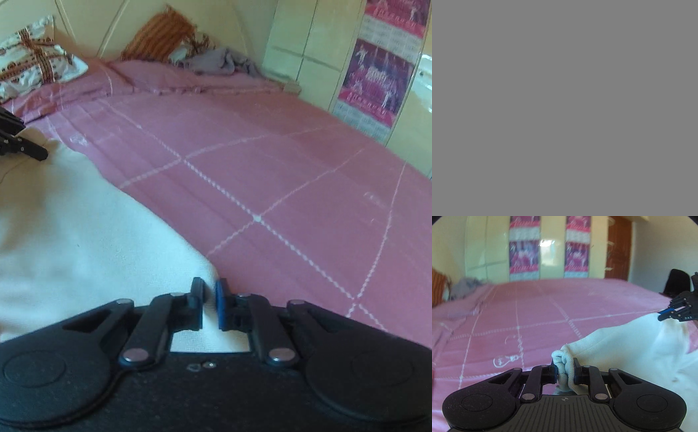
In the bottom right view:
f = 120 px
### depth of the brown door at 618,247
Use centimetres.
211.8

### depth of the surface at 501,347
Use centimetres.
23.6

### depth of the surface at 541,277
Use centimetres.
155.0

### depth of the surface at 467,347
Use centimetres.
22.2

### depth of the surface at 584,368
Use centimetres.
10.5

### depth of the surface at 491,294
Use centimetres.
54.6

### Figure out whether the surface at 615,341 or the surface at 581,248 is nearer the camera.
surface at 615,341

